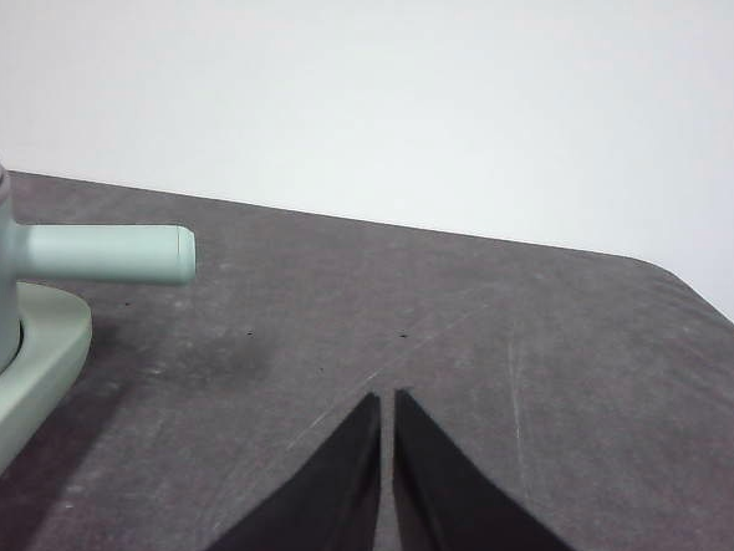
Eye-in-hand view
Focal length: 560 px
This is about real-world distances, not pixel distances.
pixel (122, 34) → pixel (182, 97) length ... 90 millimetres.
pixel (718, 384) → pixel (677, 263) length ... 327 millimetres.
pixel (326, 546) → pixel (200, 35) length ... 688 millimetres.
